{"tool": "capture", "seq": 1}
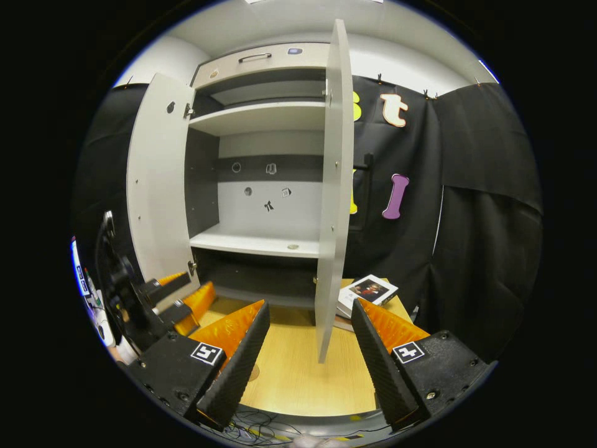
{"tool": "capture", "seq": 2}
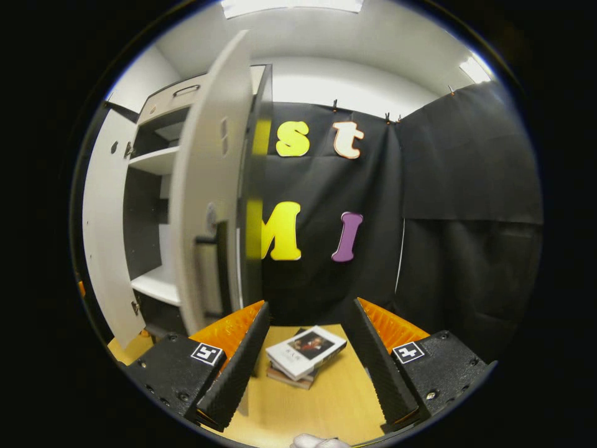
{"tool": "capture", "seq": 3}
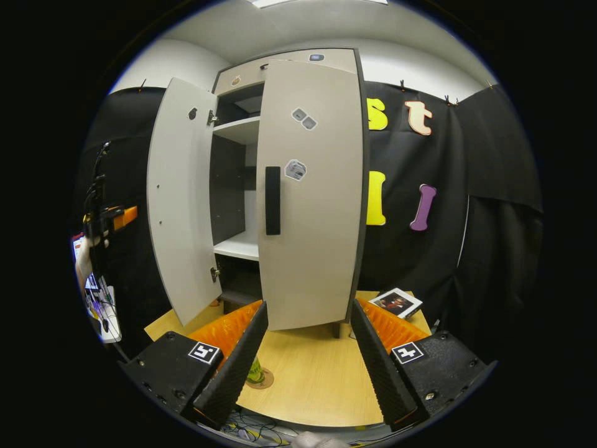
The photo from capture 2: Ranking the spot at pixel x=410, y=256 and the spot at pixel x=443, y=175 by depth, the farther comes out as the spot at pixel x=410, y=256.
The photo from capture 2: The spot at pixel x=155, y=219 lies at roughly 61.8 centimeters from the camera.
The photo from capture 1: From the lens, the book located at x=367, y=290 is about 63.0 centimeters away.
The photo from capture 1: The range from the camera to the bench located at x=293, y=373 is 34.6 centimeters.
